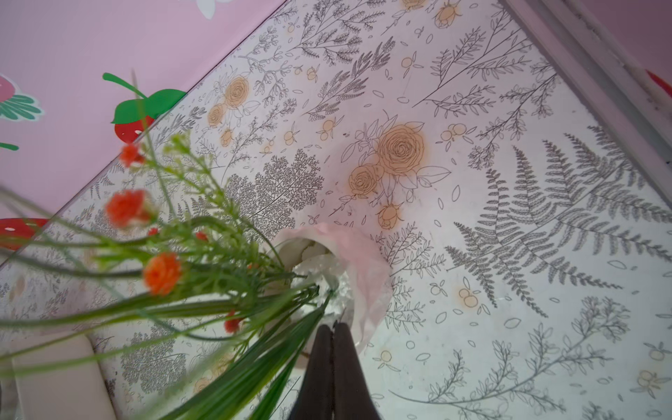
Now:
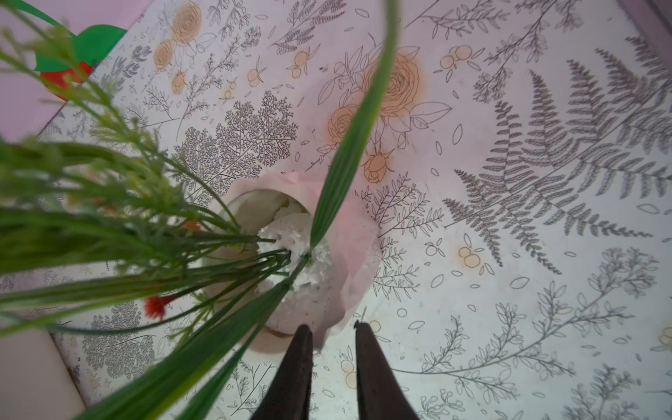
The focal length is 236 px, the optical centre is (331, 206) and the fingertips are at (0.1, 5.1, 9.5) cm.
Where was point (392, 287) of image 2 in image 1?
[402, 321]
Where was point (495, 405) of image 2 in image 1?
out of view
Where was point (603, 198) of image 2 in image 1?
[579, 253]
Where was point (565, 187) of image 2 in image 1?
[547, 242]
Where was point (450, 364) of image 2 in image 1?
[453, 395]
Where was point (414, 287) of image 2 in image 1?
[421, 322]
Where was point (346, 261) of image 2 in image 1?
[363, 296]
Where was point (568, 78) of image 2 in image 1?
[544, 154]
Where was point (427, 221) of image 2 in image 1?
[432, 264]
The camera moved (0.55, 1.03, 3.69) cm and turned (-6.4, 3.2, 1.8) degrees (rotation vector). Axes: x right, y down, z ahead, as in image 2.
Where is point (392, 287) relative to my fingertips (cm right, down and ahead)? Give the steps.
Match in image 1: (402, 321)
Lens distortion: small
Corrected for the turn = (402, 321) rotated by (6.4, -3.2, -1.8) degrees = (388, 287)
Parallax in x = 388 - 392 = -4 px, too small to triangulate
Depth by eye ~ 16.7 cm
Right of the camera ~ 4.3 cm
Down from the camera ~ 5.4 cm
Offset = (right, down, depth) - fingertips = (4.3, 5.4, 16.7) - (0.1, 5.1, 9.5) = (4.2, 0.3, 7.2) cm
Between the fingers? no
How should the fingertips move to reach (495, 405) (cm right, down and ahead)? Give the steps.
Match in image 1: out of view, so can't triangulate
Depth by eye ~ 14.5 cm
Right of the camera ~ 10.1 cm
Down from the camera ~ 11.4 cm
Offset = (right, down, depth) - fingertips = (10.1, 11.4, 14.5) - (0.1, 5.1, 9.5) = (10.0, 6.3, 5.0) cm
Between the fingers? no
